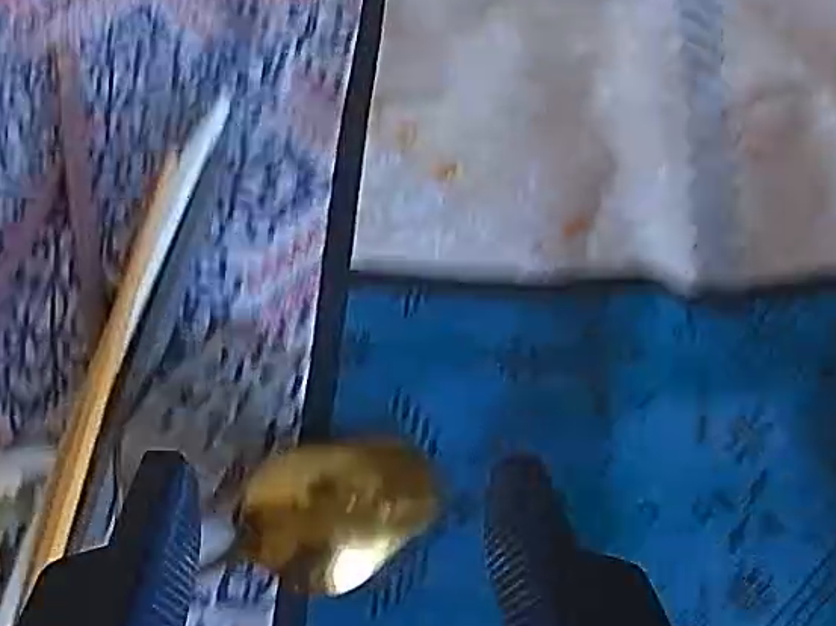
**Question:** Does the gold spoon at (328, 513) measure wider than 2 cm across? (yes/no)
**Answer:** yes

